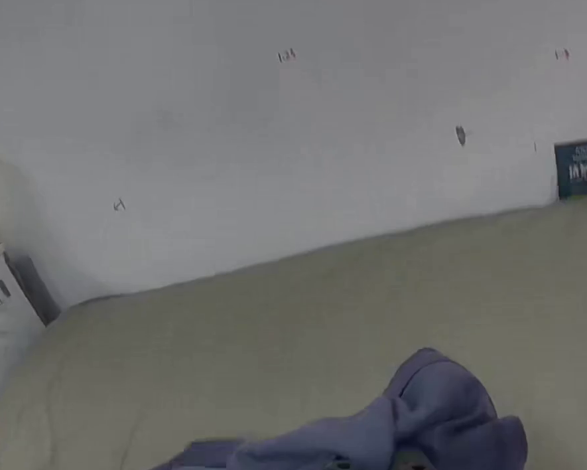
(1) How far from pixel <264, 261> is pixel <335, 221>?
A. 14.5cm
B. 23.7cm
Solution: B
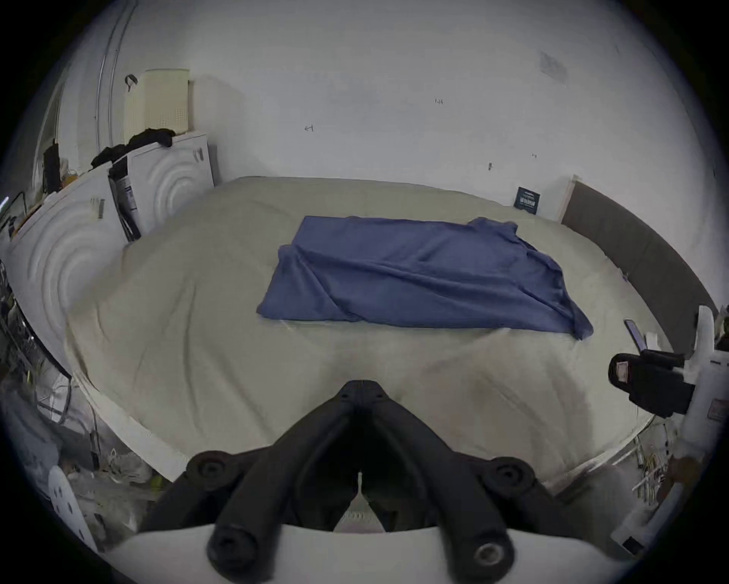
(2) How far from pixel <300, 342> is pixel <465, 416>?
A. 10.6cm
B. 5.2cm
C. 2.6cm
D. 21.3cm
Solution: D
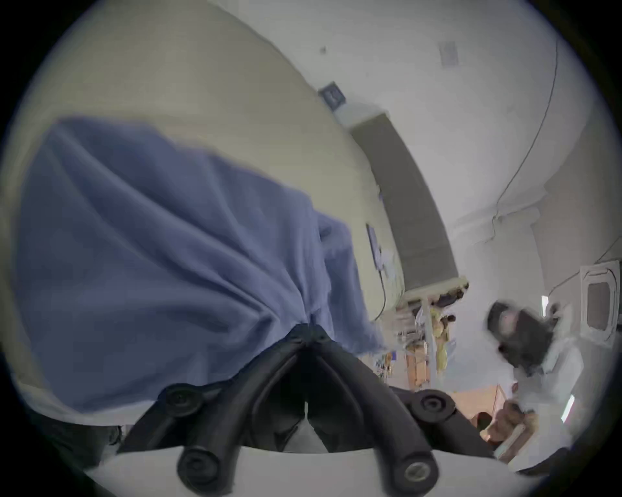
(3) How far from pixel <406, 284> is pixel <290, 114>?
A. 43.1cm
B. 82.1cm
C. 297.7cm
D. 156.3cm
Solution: B
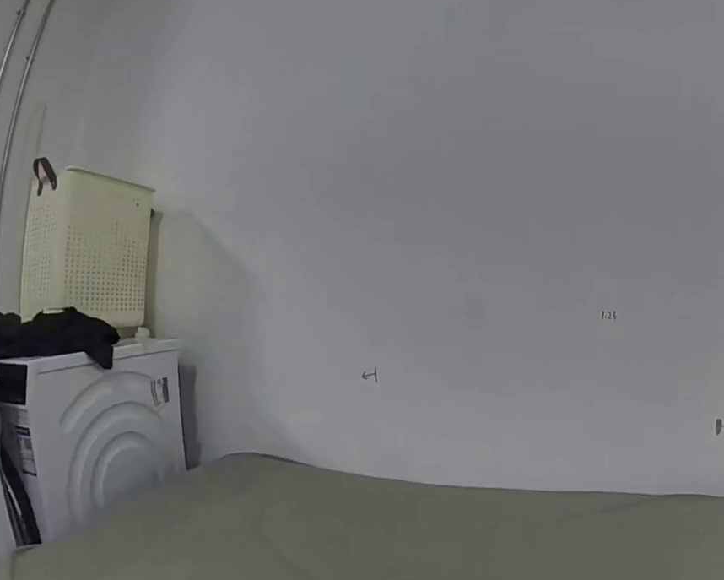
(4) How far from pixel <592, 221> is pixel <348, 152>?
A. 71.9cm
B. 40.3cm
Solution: A
